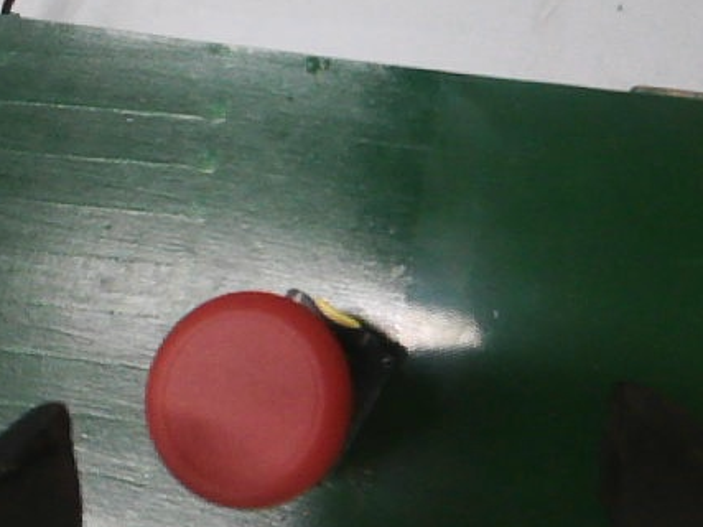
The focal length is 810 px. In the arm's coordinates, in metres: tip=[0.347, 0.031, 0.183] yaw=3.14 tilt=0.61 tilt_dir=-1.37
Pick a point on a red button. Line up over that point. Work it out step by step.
Red button: pixel (247, 379)
Going straight down, the gripper lands at: (405, 447)
Offset right in the picture ≈ -0.019 m
Offset up in the picture ≈ 0.012 m
Picture right, in the arm's axes = (cos(yaw), sin(yaw)) = (cos(3.14), sin(3.14)) = (-1.000, 0.002)
Picture up, in the arm's axes = (-sin(yaw), cos(yaw)) = (-0.002, -1.000)
Move = offset right * picture right + offset up * picture up = -0.019 * (-1.000, 0.002) + 0.012 * (-0.002, -1.000) = (0.019, -0.012) m
Target = tip + move = (0.347, 0.031) + (0.019, -0.012) = (0.366, 0.019) m
Distance to move = sqrt(0.019^2 + (-0.012)^2) = 0.022 m
Already lined up (within 0.02 m)? 0.022 >= 0.02, so no
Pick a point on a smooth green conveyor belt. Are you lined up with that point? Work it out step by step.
Smooth green conveyor belt: pixel (35, 190)
Going straight down, the gripper lands at: (405, 447)
Offset right in the picture ≈ -0.104 m
Offset up in the picture ≈ 0.075 m
Picture right, in the arm's axes = (cos(yaw), sin(yaw)) = (cos(3.14), sin(3.14)) = (-1.000, 0.002)
Picture up, in the arm's axes = (-sin(yaw), cos(yaw)) = (-0.002, -1.000)
Move = offset right * picture right + offset up * picture up = -0.104 * (-1.000, 0.002) + 0.075 * (-0.002, -1.000) = (0.104, -0.075) m
Target = tip + move = (0.347, 0.031) + (0.104, -0.075) = (0.451, -0.044) m
Distance to move = sqrt(0.104^2 + (-0.075)^2) = 0.128 m
Lined up (within 0.02 m)? 0.128 >= 0.02, so no
